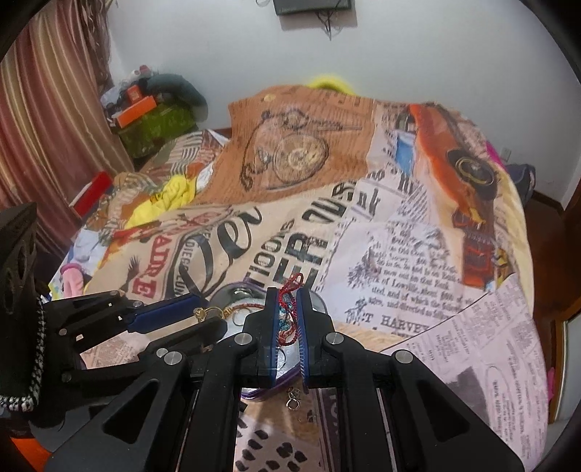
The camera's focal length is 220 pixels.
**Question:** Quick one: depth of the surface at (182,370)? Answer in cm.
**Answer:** Looks like 6.0 cm.

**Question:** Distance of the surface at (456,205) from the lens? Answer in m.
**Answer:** Maybe 0.337 m.

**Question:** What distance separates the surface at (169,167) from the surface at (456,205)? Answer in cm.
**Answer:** Straight line: 104.0 cm.

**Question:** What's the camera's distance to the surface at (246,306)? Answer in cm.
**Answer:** 18.9 cm or so.

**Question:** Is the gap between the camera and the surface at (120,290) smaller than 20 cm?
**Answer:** no

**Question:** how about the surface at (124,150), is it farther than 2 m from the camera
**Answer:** no

